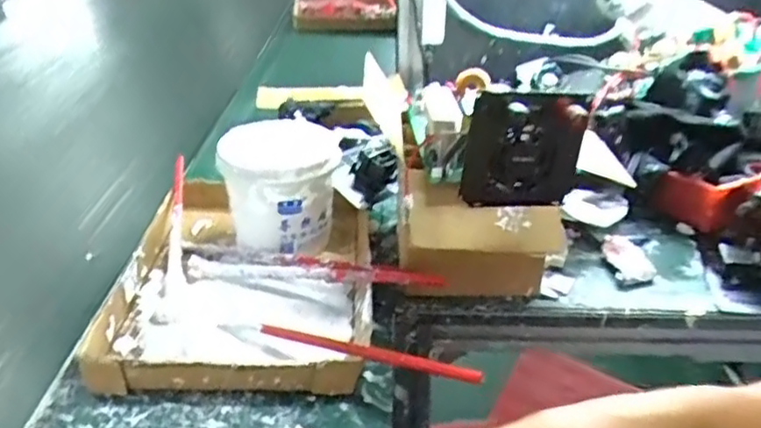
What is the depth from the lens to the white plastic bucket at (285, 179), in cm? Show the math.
Edge pixels: (278, 119), (278, 252)
Real size parallel to the image plane ≈ 14.7 cm
Size in pixels = 252 − 119 = 133 px
Focal length ≈ 650 px
Depth = focal length × real size / size in pixels = 650 × 14.7 / 133 = 71.8 cm
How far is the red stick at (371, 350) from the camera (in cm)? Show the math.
Edge pixels: (260, 327), (483, 378)
Real size parallel to the image plane ≈ 19.0 cm
Size in pixels = √((483 − 260)² + (378 − 327)²) = 229 px
Depth = focal length × real size / size in pixels = 650 × 19.0 / 229 = 53.9 cm
